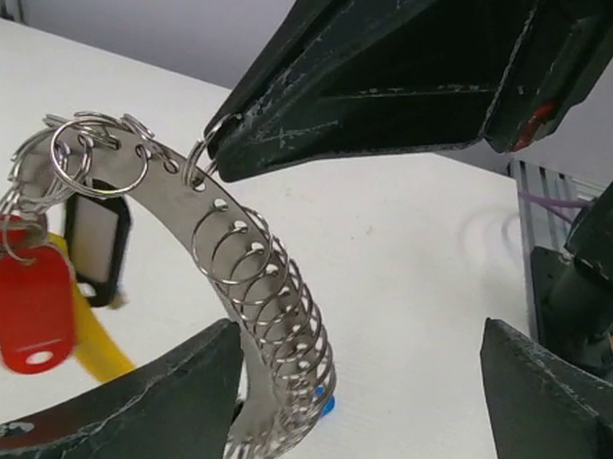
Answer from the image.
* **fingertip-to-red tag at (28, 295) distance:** 8.9 cm
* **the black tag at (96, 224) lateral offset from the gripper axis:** Left by 7.6 cm
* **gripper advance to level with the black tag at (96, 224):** 2.4 cm
